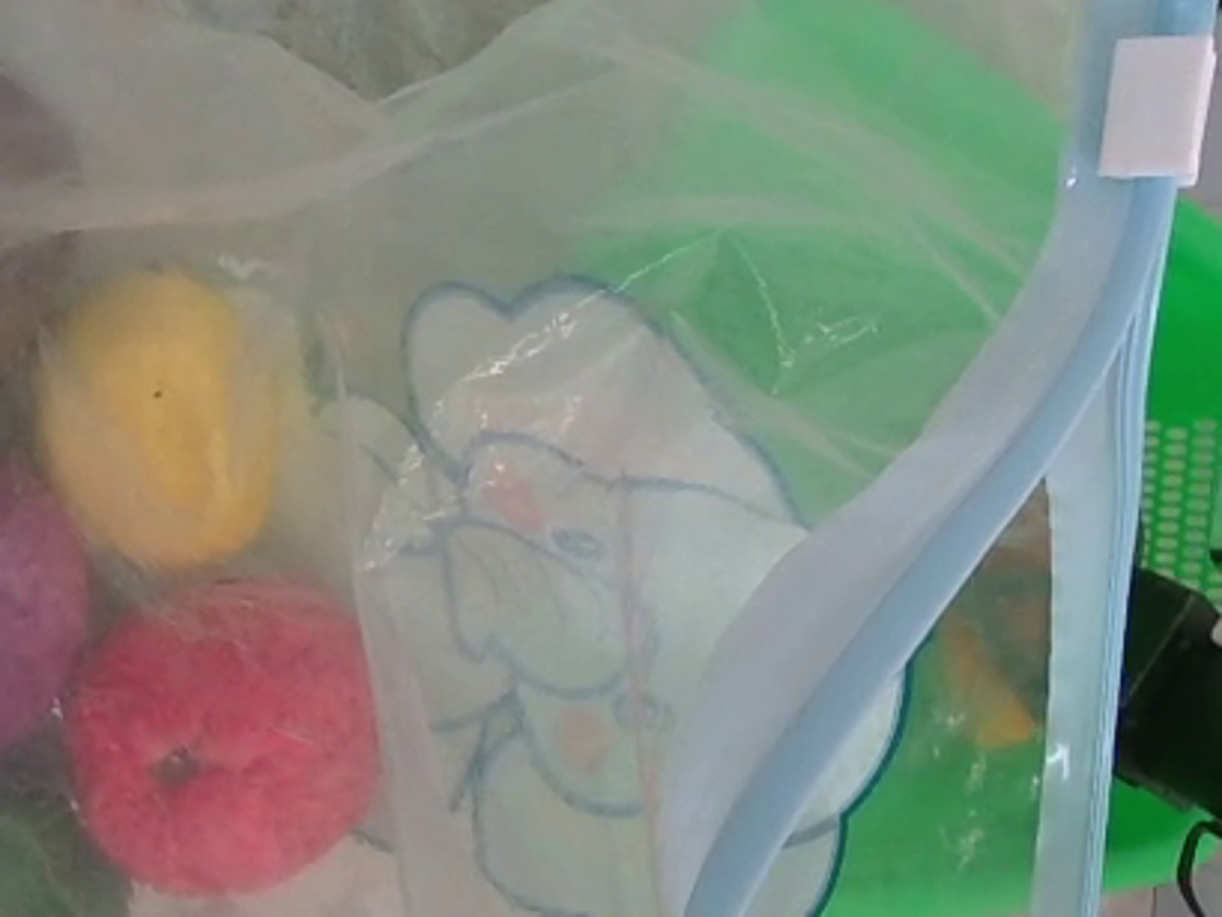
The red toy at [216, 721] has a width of 7.6 centimeters.
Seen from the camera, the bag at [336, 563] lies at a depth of 32.8 centimeters.
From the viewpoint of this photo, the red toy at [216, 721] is 29.7 centimeters away.
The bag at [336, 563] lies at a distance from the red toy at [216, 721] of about 5.7 centimeters.
